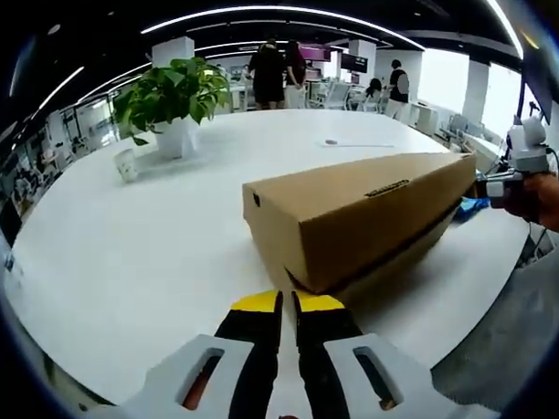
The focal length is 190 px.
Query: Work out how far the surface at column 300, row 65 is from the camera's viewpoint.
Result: 225.7 cm
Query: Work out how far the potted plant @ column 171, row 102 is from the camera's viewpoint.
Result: 36.9 cm
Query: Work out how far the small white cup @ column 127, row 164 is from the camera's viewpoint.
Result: 40.2 cm
